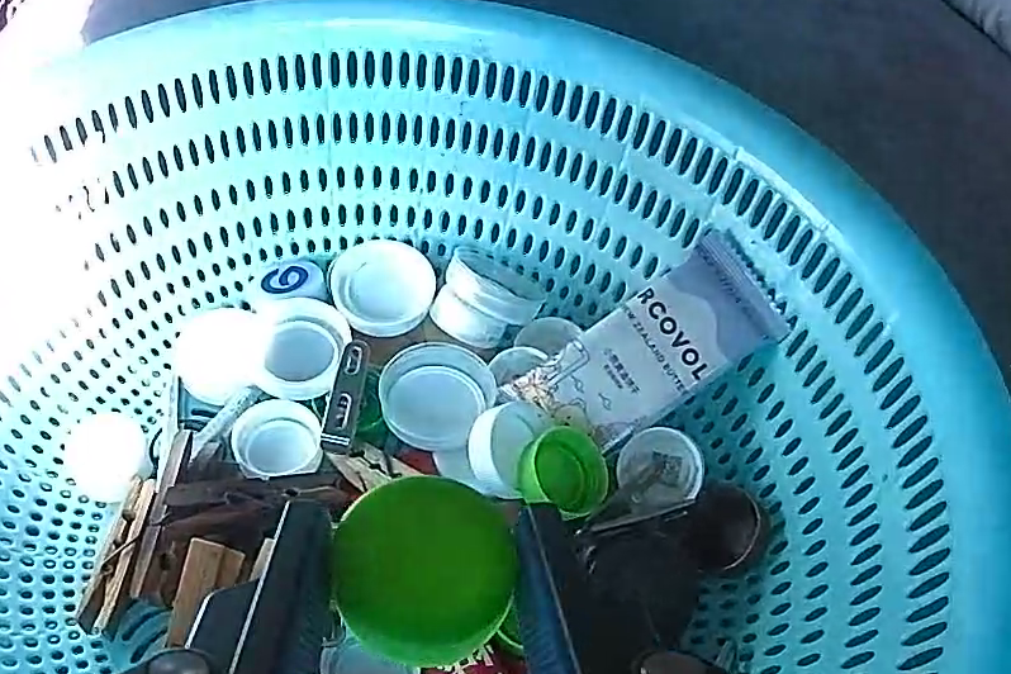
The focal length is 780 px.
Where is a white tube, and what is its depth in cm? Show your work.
Pixel: (659, 359)
Opposite edges: (617, 306), (681, 403)
Apparent span = √((681 − 617)² + (403 − 306)²) = 116 px
Real span ≈ 4.0 cm
Depth = focal length × real span ÷ apparent span = 780 × 4.0 ÷ 116 = 26.9 cm
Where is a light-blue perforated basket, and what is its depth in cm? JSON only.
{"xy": [900, 365], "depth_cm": 19.5}
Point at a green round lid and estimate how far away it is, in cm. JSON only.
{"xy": [425, 580], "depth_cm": 11.1}
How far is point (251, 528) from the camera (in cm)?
23.6
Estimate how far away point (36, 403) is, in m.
0.266
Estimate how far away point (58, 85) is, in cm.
25.6
